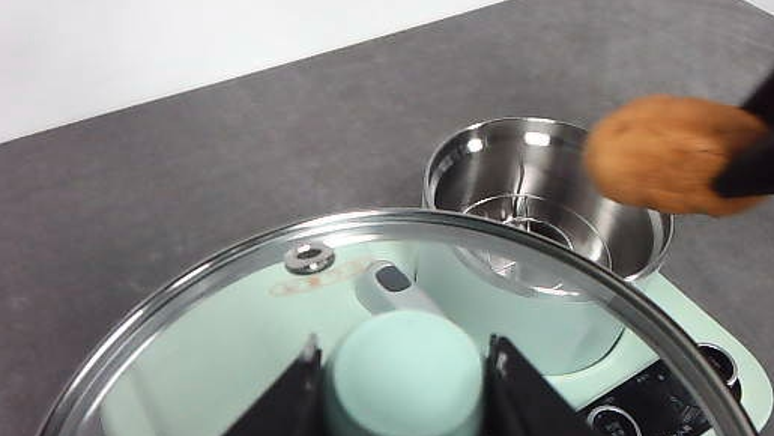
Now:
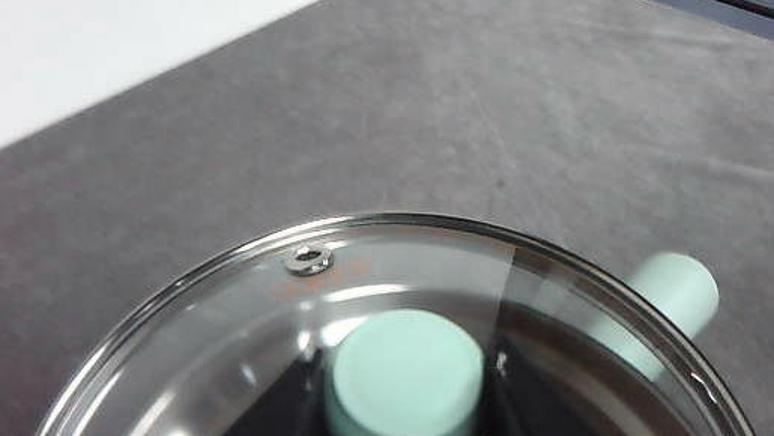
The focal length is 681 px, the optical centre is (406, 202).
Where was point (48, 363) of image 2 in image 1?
[361, 156]
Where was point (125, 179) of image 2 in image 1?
[405, 78]
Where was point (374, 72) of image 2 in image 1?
[570, 45]
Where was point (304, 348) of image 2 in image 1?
moved
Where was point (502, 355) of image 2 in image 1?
on the gripper
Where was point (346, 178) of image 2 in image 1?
[535, 104]
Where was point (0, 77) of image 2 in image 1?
[350, 5]
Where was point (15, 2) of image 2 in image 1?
out of view
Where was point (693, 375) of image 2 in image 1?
moved
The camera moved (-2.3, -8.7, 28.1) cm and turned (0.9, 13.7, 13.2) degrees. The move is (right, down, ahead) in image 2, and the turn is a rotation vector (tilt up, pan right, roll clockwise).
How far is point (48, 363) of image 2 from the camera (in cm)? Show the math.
Same point in image 1: (361, 156)
Lens distortion: small
Without the rotation = (361, 156) rotated by (-0.9, -13.7, -13.2) degrees = (184, 196)
Disparity in y = 196 - 363 = -167 px
Pixels from centre = 196 - 202 = -6 px
Depth = (focal length * move down - pixels from centre * move ahead) / disparity = (681 * (-8.7) - (-6) * 28.1) / (-167) = (-5924.7 - (-168.6)) / (-167) = -5756.1 / (-167) = 34.5 cm
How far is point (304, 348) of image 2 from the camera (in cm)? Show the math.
Same point in image 1: it moved, so can't triangulate
Estimated depth ≈ 16.5 cm
